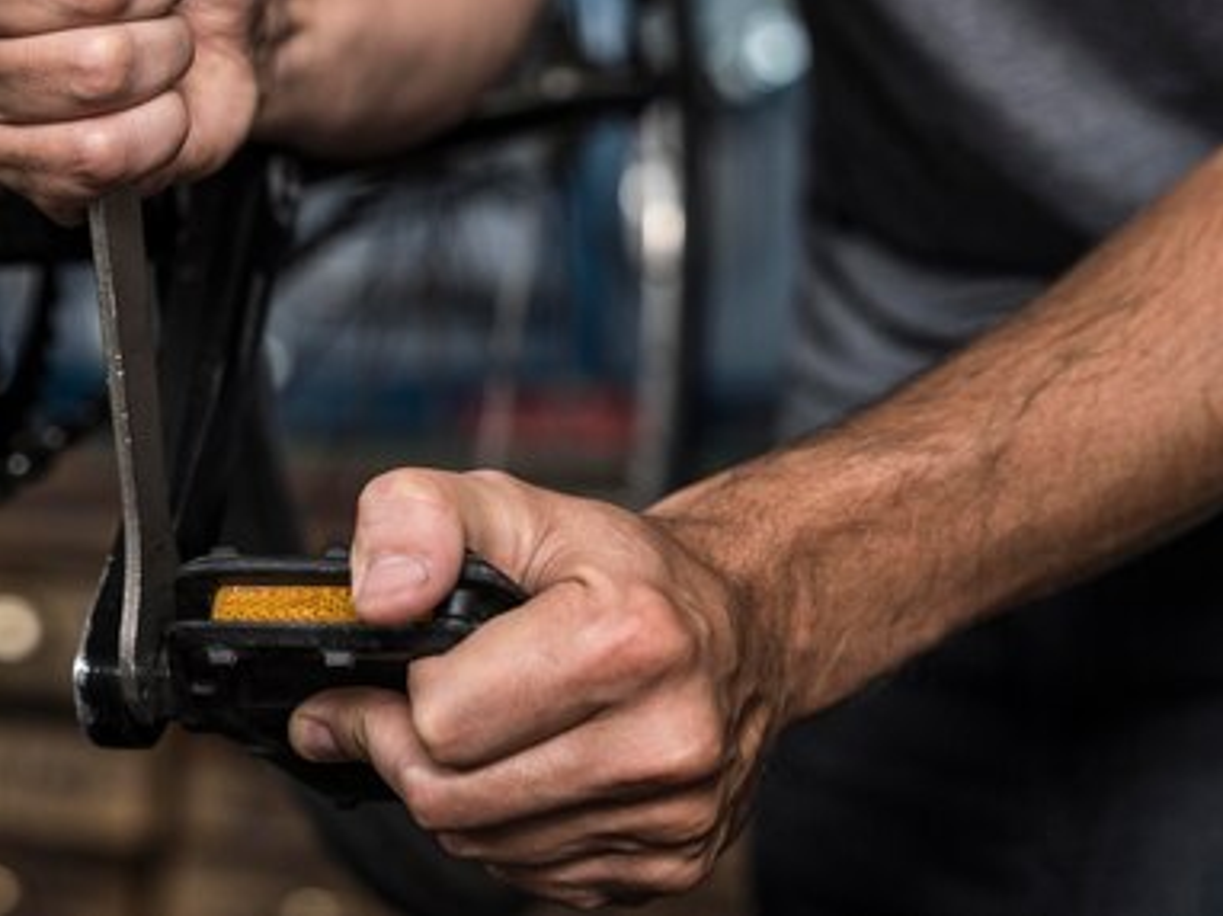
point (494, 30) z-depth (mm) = 1479
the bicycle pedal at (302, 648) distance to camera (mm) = 1081
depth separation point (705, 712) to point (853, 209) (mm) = 537
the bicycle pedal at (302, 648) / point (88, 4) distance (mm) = 172
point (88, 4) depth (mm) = 1106
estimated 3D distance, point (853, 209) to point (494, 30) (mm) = 189
